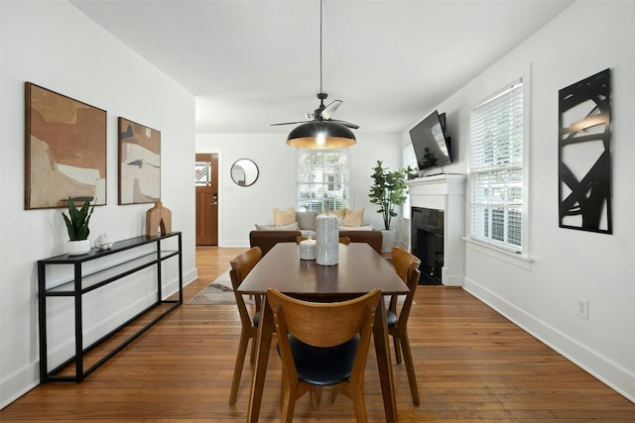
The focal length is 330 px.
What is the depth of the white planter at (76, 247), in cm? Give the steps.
Edge pixels: (66, 248), (90, 246)
Real size ≈ 15.6 cm
Size in pixels = √((90 − 66)² + (248 − 246)²) = 24 px
Distance = focal length × real size / size in pixels = 330 × 15.6 / 24 = 214.5 cm
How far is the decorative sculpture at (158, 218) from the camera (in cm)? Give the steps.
Edge pixels: (158, 201), (158, 235)
Real size ≈ 32.7 cm
Size in pixels = 235 − 201 = 34 px
Distance = focal length × real size / size in pixels = 330 × 32.7 / 34 = 317.4 cm
